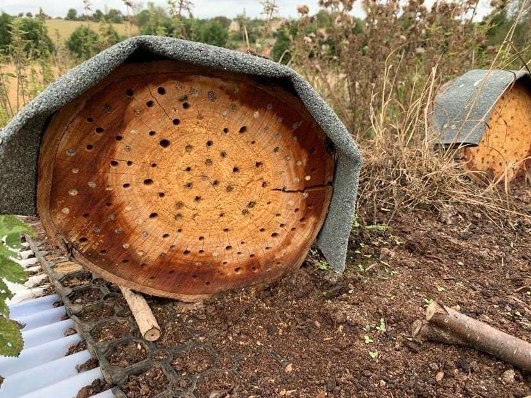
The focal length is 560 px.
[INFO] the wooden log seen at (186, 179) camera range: 55.8 cm
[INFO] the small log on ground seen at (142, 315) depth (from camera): 57.1 cm
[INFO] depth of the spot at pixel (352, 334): 56.9 cm
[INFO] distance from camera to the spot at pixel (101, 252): 56.0 cm
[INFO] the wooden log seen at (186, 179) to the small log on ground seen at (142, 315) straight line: 14.6 cm
